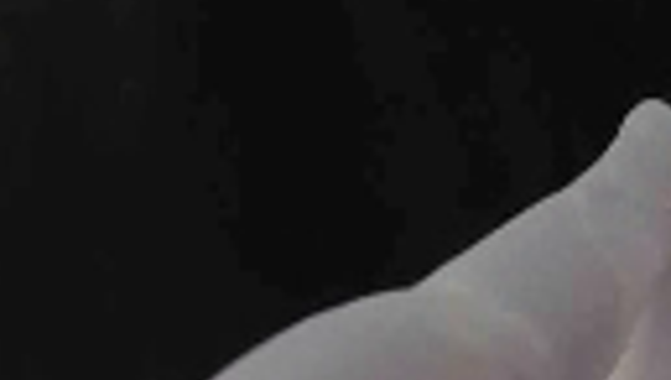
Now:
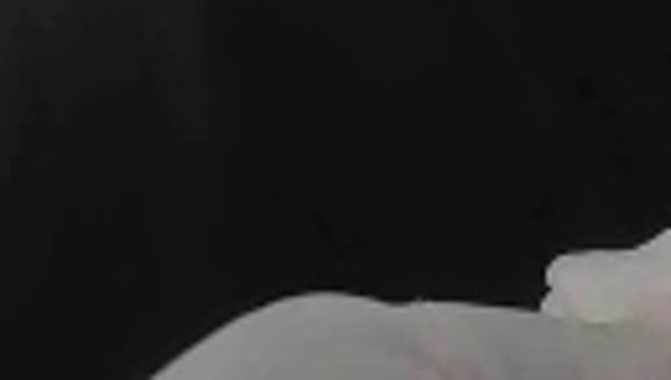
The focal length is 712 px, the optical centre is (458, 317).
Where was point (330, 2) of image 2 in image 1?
out of view
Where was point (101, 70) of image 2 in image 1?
out of view
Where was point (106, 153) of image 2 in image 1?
[66, 12]
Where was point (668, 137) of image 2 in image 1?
out of view
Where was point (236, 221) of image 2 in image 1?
[204, 22]
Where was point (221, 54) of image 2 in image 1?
out of view
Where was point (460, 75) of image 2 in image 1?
out of view
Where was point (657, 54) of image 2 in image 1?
out of view
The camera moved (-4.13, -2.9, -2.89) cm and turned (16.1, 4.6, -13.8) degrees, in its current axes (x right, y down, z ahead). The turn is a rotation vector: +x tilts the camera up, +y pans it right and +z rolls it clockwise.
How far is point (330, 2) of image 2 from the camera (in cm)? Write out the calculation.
Match in image 1: out of view, so can't triangulate
Estimated depth ~ 94.0 cm
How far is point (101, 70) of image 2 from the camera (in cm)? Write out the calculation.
Match in image 1: out of view, so can't triangulate
Estimated depth ~ 89.6 cm
